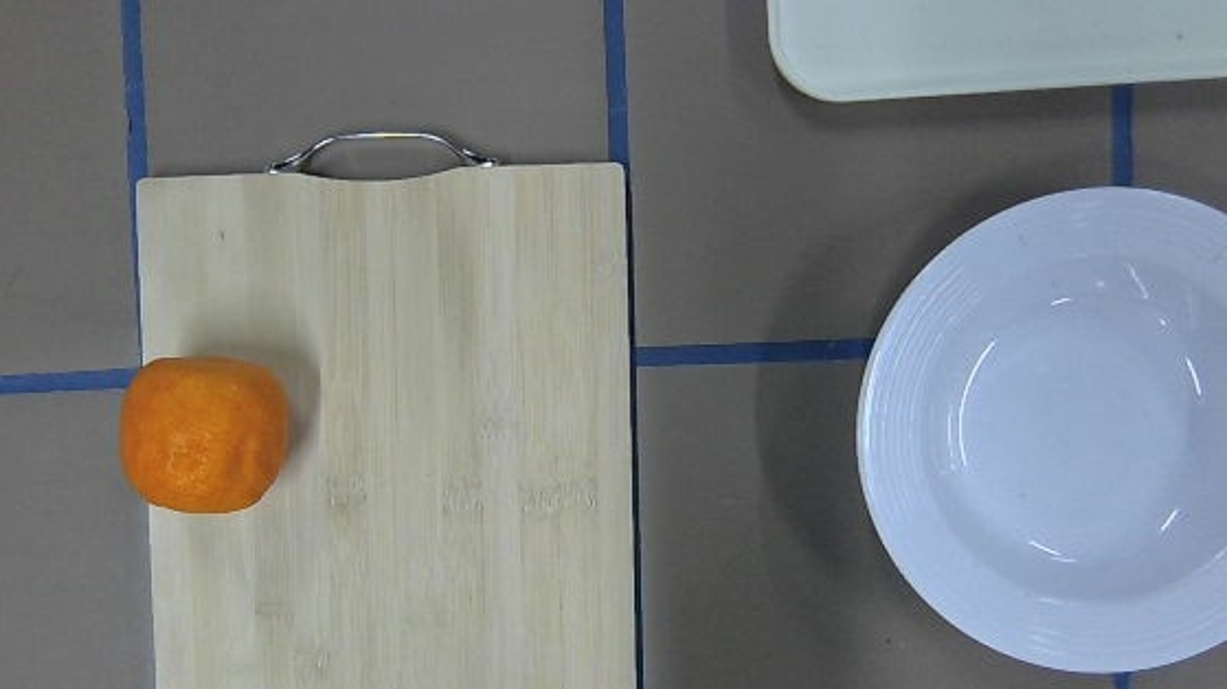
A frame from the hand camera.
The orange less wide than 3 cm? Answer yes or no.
No
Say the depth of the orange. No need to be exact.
The camera is 44 cm from the orange.
